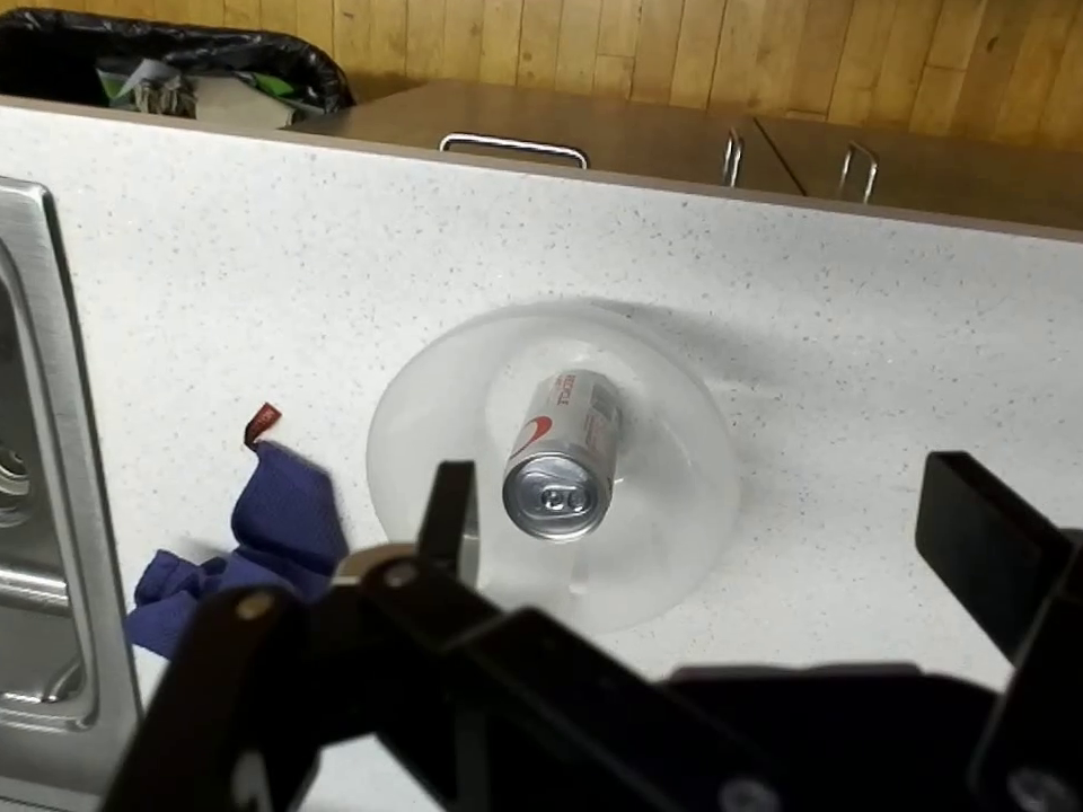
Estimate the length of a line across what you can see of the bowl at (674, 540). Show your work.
Physical size ~ 19.4 cm
Edge pixels: (405, 364), (720, 557)
Apparent size = sqrt((720 - 405)**2 + (557 - 364)**2) = 369 px
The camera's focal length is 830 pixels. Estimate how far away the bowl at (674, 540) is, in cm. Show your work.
Depth = focal length * physical size / apparent size = 830 * 19.4 / 369 = 43.6 cm
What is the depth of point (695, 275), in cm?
46.2
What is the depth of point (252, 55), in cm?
88.5
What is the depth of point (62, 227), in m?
0.507
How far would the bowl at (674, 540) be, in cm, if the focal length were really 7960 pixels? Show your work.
Depth = focal length * physical size / apparent size = 7960 * 19.4 / 369 = 418.5 cm
